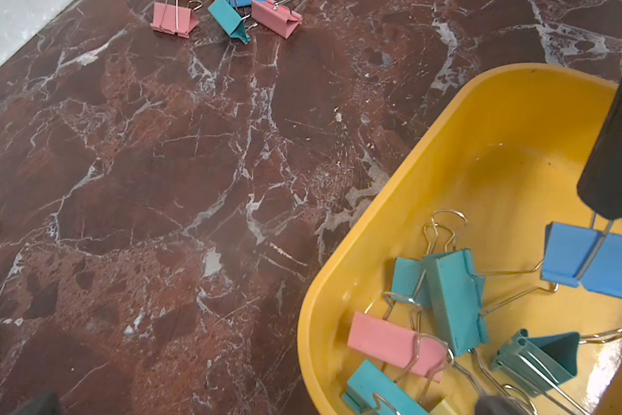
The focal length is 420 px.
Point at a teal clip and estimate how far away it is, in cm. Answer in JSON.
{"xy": [224, 12], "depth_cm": 43.0}
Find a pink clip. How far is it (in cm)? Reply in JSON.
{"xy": [379, 337], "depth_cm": 23.5}
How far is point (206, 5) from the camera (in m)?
0.488
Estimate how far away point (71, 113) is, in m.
0.428
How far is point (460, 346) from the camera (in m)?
0.228
